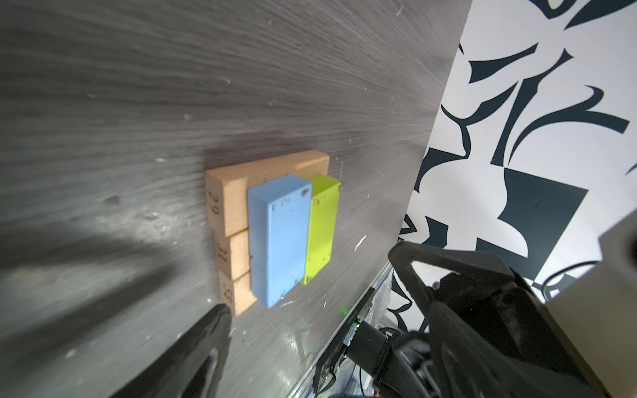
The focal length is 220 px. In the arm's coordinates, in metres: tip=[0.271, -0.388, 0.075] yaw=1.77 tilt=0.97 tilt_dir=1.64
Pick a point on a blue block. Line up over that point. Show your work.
Blue block: pixel (279, 201)
Where the gripper would land: (267, 277)
Gap right in the image ≈ 0.012 m
Gap up in the image ≈ 0.037 m
Image right, in the arm's axes = (cos(yaw), sin(yaw)) = (cos(1.77), sin(1.77)) = (-0.198, 0.980)
Image up, in the arm's axes = (-sin(yaw), cos(yaw)) = (-0.980, -0.198)
Move = gap right × image right + gap up × image up = 0.012 × (-0.198, 0.980) + 0.037 × (-0.980, -0.198) = (-0.039, 0.004) m
Goal = tip + move = (0.271, -0.388) + (-0.039, 0.004) = (0.232, -0.384) m
Length of the move = √((-0.039)² + 0.004²) = 0.039 m
Lined up to begin with (within 0.02 m)? 0.039 ≥ 0.02, so no
